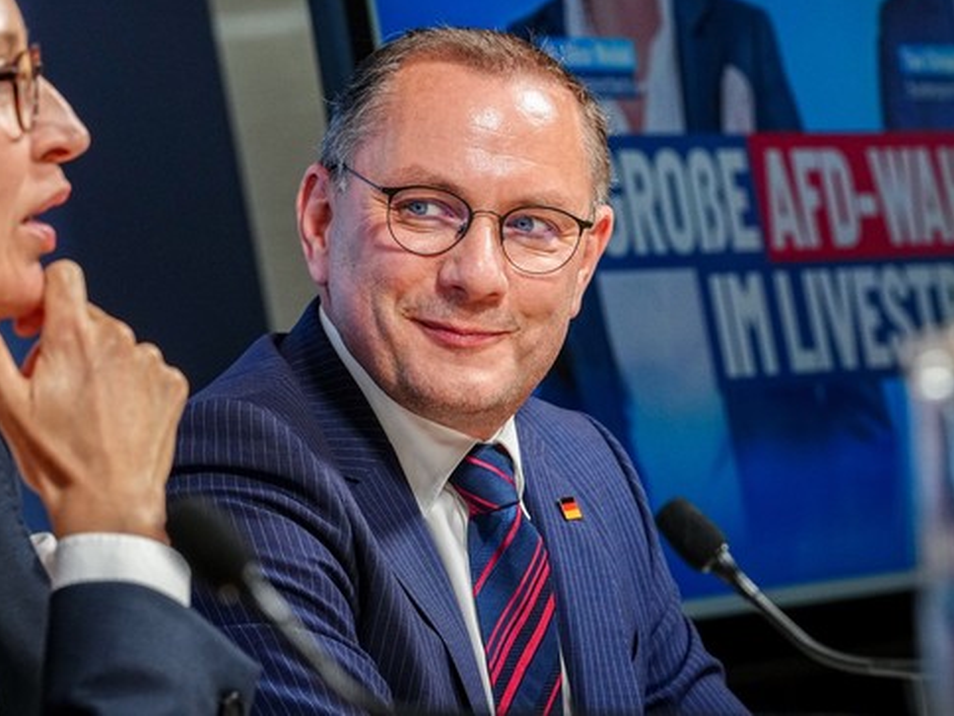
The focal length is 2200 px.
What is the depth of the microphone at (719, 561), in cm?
245.4
